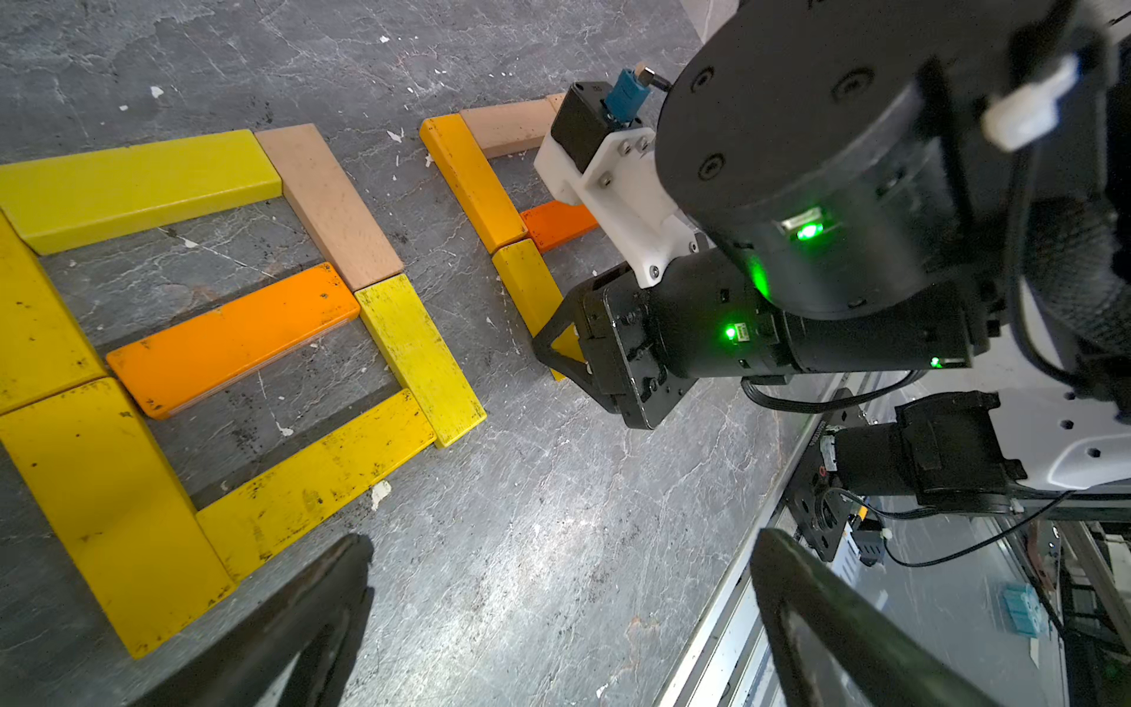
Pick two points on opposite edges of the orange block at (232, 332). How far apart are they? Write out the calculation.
True span ≈ 3.0 cm
Opposite edges: (221, 306), (250, 373)
Apparent span = √((250 − 221)² + (373 − 306)²) = 73 px
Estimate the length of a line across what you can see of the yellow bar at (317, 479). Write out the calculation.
True span ≈ 2.9 cm
Opposite edges: (300, 451), (337, 510)
Apparent span = √((337 − 300)² + (510 − 451)²) = 70 px
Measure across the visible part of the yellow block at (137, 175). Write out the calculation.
True span ≈ 3.4 cm
Opposite edges: (133, 146), (145, 228)
Apparent span = √((145 − 133)² + (228 − 146)²) = 83 px
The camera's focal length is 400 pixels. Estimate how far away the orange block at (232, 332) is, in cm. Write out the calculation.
Depth = focal length × true span / apparent span = 400 × 3.0 / 73 = 16.4 cm
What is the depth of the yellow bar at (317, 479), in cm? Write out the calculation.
Depth = focal length × true span / apparent span = 400 × 2.9 / 70 = 16.6 cm
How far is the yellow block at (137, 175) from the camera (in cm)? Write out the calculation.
Depth = focal length × true span / apparent span = 400 × 3.4 / 83 = 16.4 cm
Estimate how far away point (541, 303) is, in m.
0.265
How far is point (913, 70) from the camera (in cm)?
6.4
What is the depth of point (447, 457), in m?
0.217
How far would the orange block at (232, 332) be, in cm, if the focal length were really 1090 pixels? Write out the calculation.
Depth = focal length × true span / apparent span = 1090 × 3.0 / 73 = 44.8 cm
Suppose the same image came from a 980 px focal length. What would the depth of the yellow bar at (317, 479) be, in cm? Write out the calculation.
Depth = focal length × true span / apparent span = 980 × 2.9 / 70 = 40.6 cm
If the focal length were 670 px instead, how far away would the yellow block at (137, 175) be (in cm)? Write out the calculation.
Depth = focal length × true span / apparent span = 670 × 3.4 / 83 = 27.4 cm
